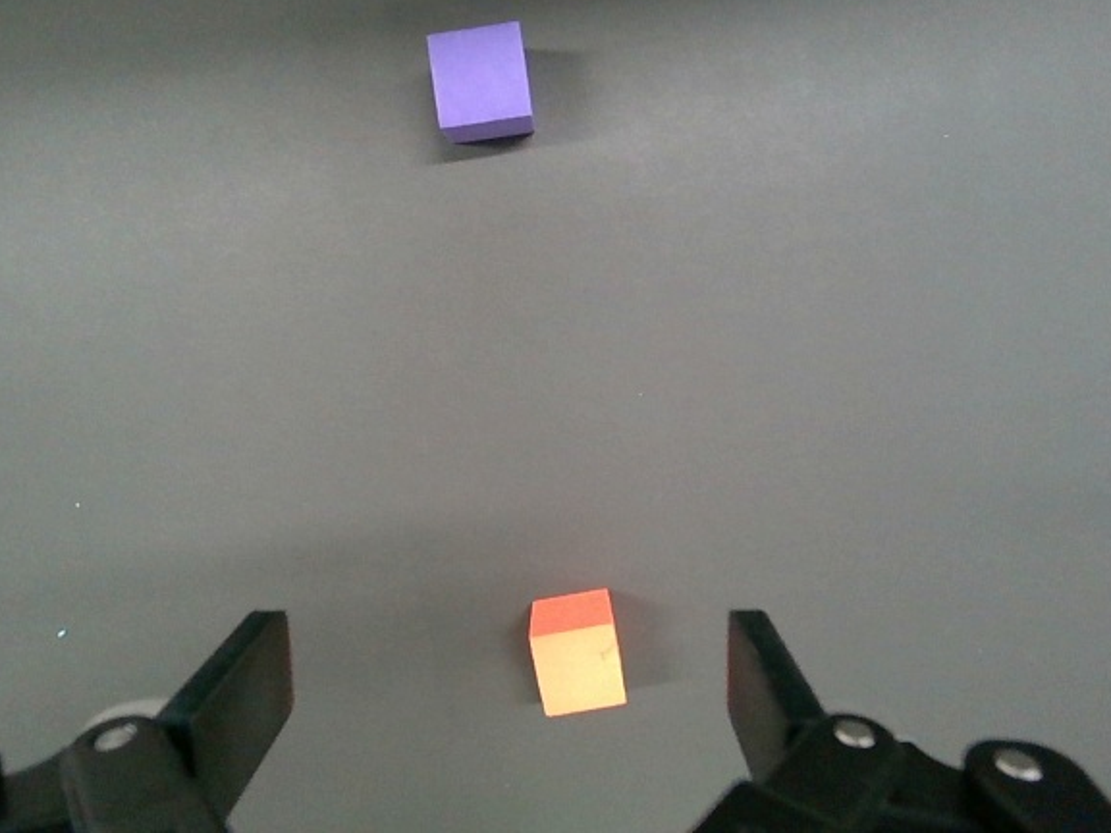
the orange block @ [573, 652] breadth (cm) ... 6.3
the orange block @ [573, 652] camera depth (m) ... 0.540
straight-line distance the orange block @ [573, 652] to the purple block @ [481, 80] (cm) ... 40.3
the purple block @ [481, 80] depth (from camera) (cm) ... 48.7
